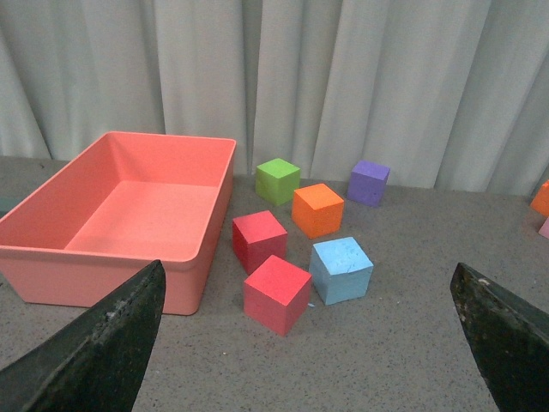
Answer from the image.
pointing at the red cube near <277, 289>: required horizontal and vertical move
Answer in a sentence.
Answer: Move 0.005 m left and 0.204 m down to align with the red cube near <277, 289>.
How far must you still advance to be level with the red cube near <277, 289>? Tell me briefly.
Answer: The red cube near <277, 289>: 0.216 m.
